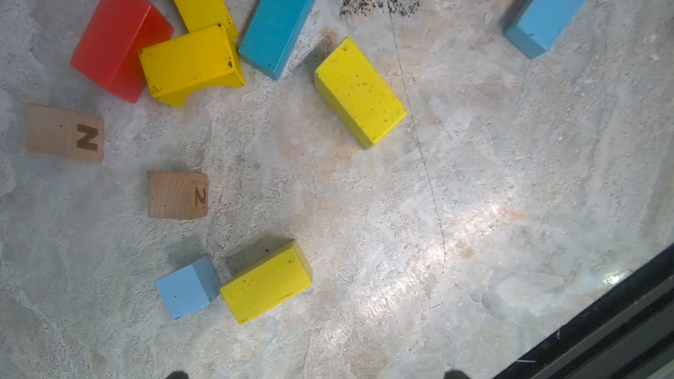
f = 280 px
Compared with the yellow block at (x=351, y=86), which side edge of the frame is the red block at (x=126, y=26) farther from, right or left?
[1] left
[2] right
Answer: [2] right
If you rotated the image a half turn, which side of the yellow block at (x=351, y=86) would the red block at (x=126, y=26) be on, left or right?
[1] left
[2] right
Answer: [2] right
Reading the camera's view from left to right, is the gripper reached before the small blue cube at (x=189, y=288)?
[1] yes
[2] no
Answer: [2] no
Which direction, left or right, would you tug the small blue cube at (x=189, y=288) to get it nearer the middle of the image?
[1] right
[2] left
Answer: [1] right
